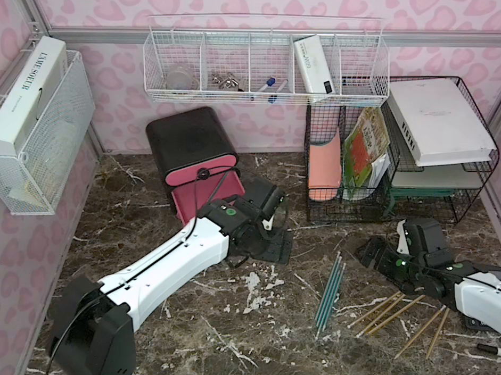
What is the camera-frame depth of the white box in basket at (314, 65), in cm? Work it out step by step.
True span ≈ 13.6 cm
Edges: (305, 37), (323, 93)
Span in the image = √((323 − 305)² + (93 − 37)²) = 59 px
Focal length ≈ 400 px
Distance from the camera = focal length × true span ÷ span in the image = 400 × 13.6 ÷ 59 = 92.2 cm
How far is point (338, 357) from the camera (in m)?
0.843
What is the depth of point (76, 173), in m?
1.158
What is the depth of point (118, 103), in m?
1.143
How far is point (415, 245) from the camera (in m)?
0.719
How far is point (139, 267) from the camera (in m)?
0.499
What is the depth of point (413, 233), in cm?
71.7
